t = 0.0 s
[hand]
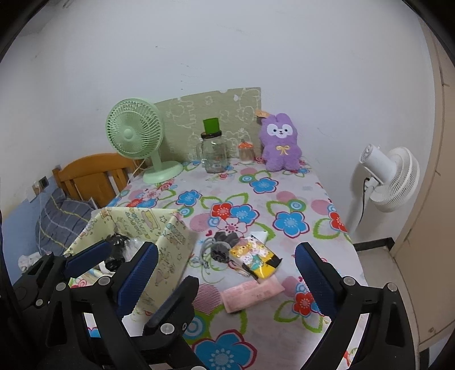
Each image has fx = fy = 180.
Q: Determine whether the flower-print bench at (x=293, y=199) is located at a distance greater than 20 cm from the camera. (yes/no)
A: yes
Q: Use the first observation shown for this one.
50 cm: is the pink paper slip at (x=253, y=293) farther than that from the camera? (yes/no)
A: no
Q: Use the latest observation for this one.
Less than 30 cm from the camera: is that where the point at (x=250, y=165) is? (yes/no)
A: no
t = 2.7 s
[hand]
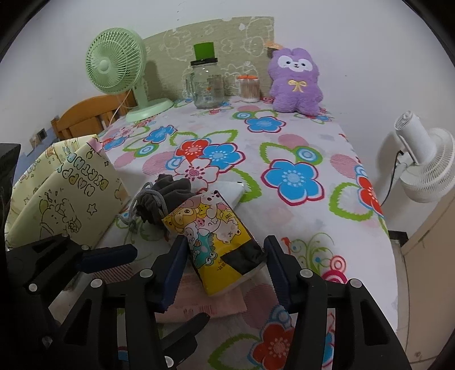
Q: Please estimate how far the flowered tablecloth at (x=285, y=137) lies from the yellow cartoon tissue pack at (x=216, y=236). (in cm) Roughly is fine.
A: Best guess: 24 cm.
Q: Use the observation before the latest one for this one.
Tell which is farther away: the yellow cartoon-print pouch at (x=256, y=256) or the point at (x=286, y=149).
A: The point at (x=286, y=149) is deeper.
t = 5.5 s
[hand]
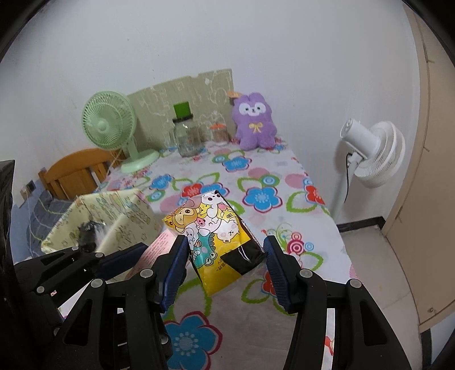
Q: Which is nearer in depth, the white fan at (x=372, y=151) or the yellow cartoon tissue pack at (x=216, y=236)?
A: Closer: the yellow cartoon tissue pack
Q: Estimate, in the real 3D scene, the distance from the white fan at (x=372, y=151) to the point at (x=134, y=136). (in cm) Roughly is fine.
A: I get 98 cm.
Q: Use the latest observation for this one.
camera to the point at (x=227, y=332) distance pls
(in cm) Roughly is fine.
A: Roughly 16 cm.
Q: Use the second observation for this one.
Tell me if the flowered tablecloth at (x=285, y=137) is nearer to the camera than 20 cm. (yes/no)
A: no
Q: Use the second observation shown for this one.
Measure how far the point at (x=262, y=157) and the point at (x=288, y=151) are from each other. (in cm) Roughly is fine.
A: They're about 5 cm apart.
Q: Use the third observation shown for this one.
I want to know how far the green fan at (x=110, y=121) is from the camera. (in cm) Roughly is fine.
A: Close to 42 cm.
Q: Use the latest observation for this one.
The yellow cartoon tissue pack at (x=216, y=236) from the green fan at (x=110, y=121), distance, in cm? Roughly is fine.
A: ~54 cm
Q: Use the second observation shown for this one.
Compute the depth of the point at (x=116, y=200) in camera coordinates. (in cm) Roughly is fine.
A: That's 18 cm.
